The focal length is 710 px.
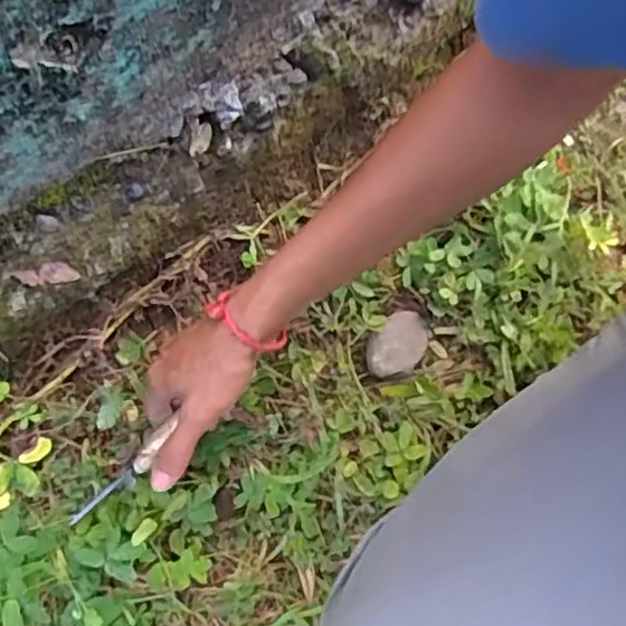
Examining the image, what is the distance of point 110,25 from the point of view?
390 mm

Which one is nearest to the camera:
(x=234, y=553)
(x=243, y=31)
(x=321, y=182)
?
(x=243, y=31)

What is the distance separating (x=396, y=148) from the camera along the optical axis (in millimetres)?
419

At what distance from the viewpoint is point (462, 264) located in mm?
600

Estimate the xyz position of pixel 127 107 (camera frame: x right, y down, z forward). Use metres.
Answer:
(-0.122, -0.135, 0.459)

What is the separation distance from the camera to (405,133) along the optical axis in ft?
1.37

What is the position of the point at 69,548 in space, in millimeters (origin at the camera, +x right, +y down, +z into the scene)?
(-168, 162, 487)

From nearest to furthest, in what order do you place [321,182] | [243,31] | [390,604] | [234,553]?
[390,604] → [243,31] → [234,553] → [321,182]

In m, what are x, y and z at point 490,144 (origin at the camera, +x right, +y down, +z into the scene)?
(0.099, -0.094, 0.403)

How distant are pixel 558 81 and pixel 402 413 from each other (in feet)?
0.91

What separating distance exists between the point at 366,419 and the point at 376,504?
2.52 inches

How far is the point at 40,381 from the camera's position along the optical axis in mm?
527

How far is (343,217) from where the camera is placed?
0.42m

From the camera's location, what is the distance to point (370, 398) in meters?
0.59

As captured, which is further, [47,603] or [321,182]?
[321,182]

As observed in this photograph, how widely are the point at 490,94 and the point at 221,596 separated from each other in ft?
1.27

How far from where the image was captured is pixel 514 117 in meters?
0.40

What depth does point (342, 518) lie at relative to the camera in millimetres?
539

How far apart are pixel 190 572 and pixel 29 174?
0.30m

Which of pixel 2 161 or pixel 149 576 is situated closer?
pixel 2 161

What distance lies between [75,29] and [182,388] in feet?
0.72

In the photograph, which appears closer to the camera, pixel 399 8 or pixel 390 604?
pixel 390 604

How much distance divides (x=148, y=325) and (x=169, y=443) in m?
0.13
